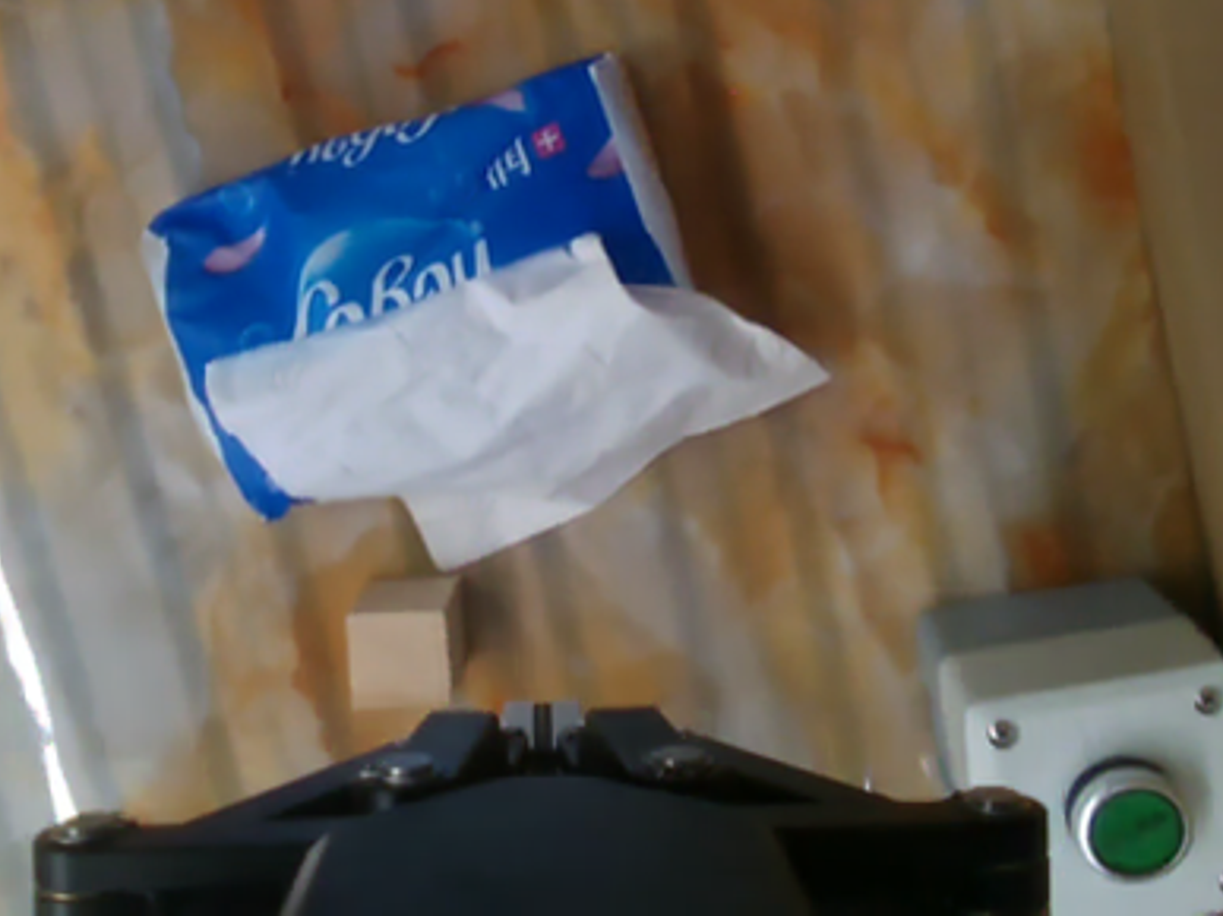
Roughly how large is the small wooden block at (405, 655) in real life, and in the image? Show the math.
Actual size ≈ 3.8 cm
Opposite edges: (403, 581), (408, 707)
Apparent size = √((408 - 403)² + (707 - 581)²) = 126 px
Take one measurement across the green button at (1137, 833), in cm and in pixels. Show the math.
Actual size ≈ 2.3 cm
Opposite edges: (1088, 833), (1183, 833)
Apparent size = 1183 - 1088 = 95 px
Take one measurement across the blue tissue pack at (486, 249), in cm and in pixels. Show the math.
Actual size ≈ 13.9 cm
Opposite edges: (188, 375), (654, 179)
Apparent size = √((654 - 188)² + (375 - 179)²) = 506 px
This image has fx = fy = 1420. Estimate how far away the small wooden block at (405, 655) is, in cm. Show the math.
Depth = focal length × actual size / apparent size = 1420 × 3.8 / 126 = 42.8 cm
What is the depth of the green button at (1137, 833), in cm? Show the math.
Depth = focal length × actual size / apparent size = 1420 × 2.3 / 95 = 34.4 cm
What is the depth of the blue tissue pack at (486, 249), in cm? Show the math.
Depth = focal length × actual size / apparent size = 1420 × 13.9 / 506 = 39.0 cm
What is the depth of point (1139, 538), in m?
0.437
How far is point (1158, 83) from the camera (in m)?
0.326
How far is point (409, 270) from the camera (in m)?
0.379
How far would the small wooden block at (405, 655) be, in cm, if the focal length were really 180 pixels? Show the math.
Depth = focal length × actual size / apparent size = 180 × 3.8 / 126 = 5.4 cm
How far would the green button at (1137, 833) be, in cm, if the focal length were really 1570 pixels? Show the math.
Depth = focal length × actual size / apparent size = 1570 × 2.3 / 95 = 38.0 cm
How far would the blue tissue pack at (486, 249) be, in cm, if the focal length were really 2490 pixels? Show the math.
Depth = focal length × actual size / apparent size = 2490 × 13.9 / 506 = 68.4 cm
